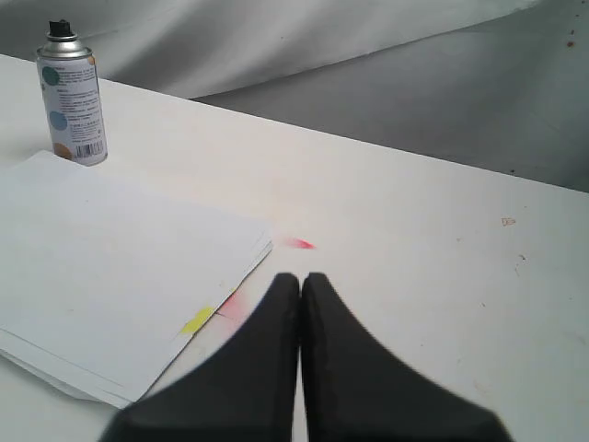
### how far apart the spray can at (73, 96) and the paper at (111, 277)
around 27.2 centimeters

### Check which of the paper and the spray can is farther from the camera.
the spray can

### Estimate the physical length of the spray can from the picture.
around 17.1 centimeters

